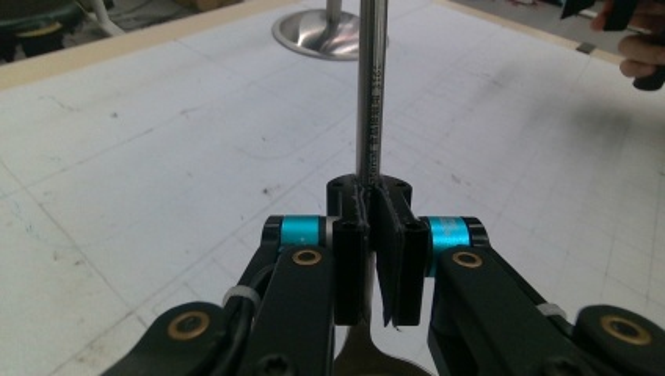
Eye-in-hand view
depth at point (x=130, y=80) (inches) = 12.5
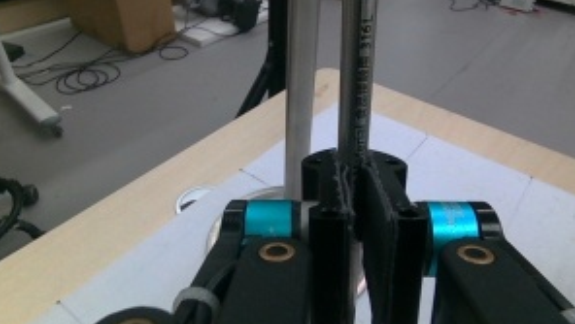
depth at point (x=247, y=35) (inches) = 90.9
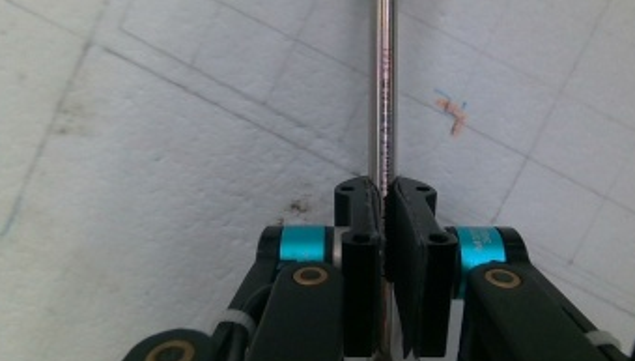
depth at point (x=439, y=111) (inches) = 4.3
